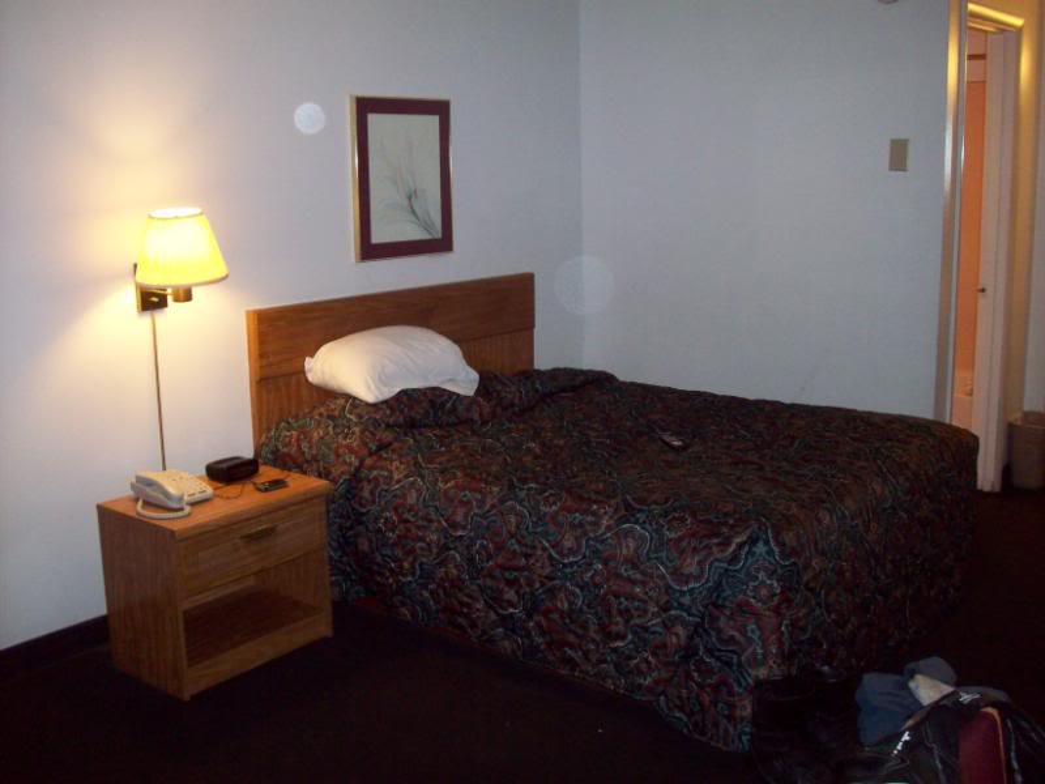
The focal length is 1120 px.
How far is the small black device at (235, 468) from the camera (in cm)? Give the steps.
Edges: (205, 474), (259, 466)
Real span ≈ 18.6 cm
Span in pixels = sqrt((259 - 205)^2 + (474 - 466)^2) = 55 px
Depth = focal length * real span / span in pixels = 1120 * 18.6 / 55 = 378.8 cm
